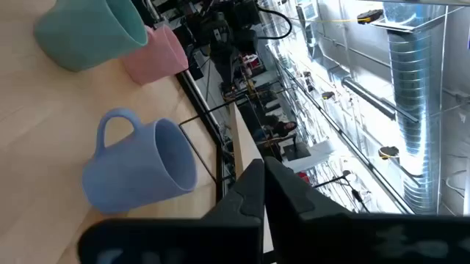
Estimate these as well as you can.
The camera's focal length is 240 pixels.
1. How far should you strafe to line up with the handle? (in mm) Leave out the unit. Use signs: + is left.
+116
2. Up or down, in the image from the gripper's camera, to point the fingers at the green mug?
up
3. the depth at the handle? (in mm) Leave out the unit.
232
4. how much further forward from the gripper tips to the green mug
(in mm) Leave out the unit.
186
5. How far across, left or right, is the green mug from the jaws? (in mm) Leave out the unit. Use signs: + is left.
+167
